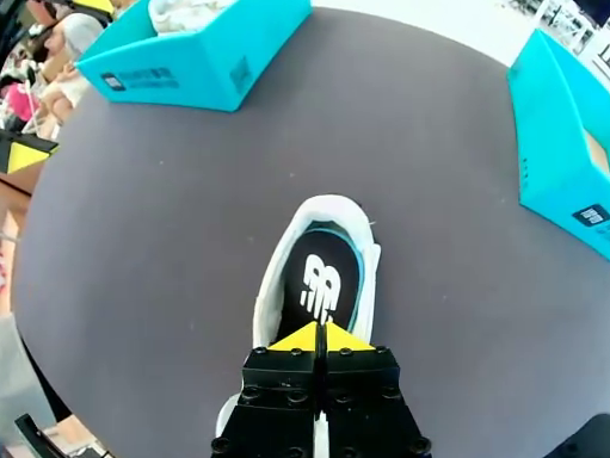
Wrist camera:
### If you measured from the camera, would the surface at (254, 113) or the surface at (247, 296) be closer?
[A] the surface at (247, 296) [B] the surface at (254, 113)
A

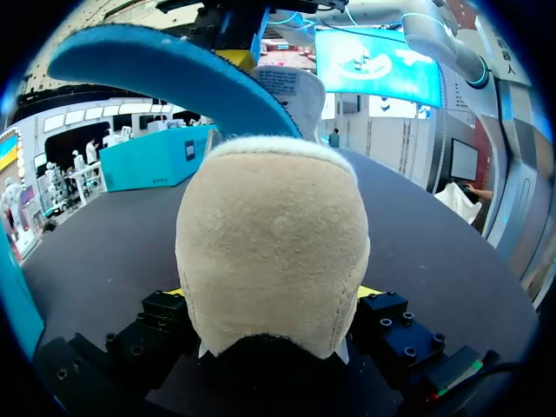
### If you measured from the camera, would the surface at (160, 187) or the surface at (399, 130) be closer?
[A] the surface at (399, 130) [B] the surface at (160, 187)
B

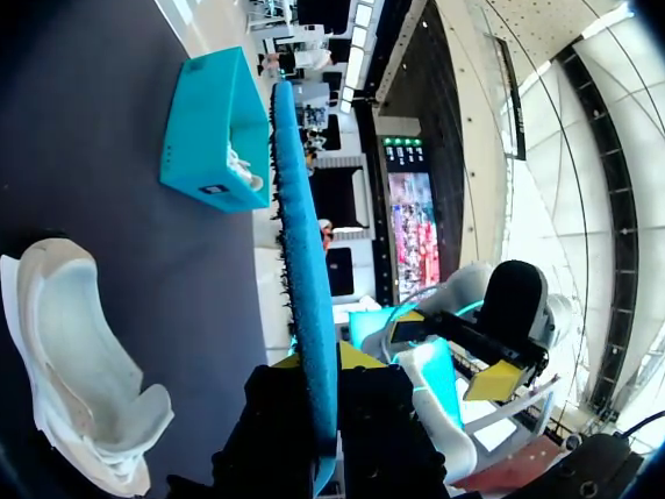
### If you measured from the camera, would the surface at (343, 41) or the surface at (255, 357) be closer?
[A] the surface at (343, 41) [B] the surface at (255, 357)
B

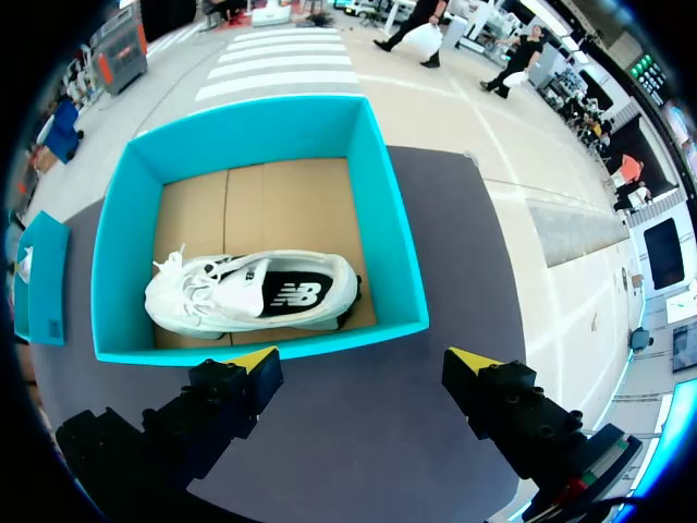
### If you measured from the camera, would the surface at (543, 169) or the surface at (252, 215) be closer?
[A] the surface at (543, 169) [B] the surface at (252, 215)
B

